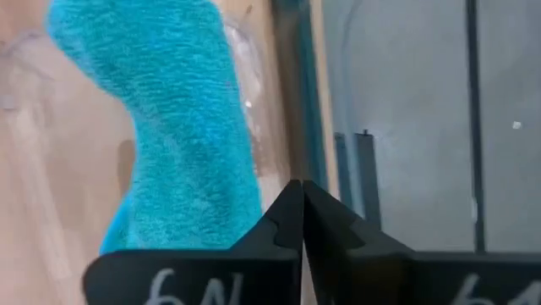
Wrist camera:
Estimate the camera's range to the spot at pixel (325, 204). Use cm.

8.6

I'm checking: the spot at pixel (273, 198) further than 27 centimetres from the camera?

no

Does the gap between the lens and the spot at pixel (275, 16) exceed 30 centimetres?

no

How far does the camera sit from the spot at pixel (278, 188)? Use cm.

19.7

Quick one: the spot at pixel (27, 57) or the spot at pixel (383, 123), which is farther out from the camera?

spot at pixel (383, 123)

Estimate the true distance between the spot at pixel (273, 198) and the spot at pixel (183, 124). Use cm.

10.0

